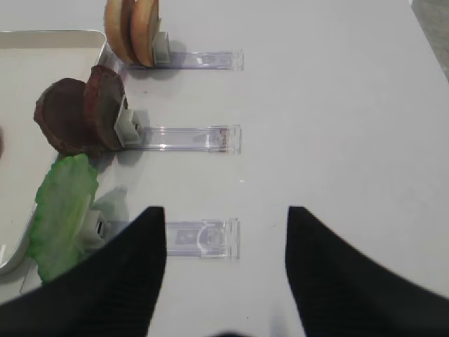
(1) Side offset from my fingertips to the tray at (36, 59)?
Options: right 10 inches | left 10 inches
Solution: left 10 inches
(2) What's the approach-axis offset to the tray at (36, 59) from the fingertips?
Options: 14 inches | 23 inches | 37 inches | 9 inches
Solution: 14 inches
(3) For pointing straight at the tray at (36, 59), is the needed shift up or down in the camera frame?
Options: down | up
Solution: up
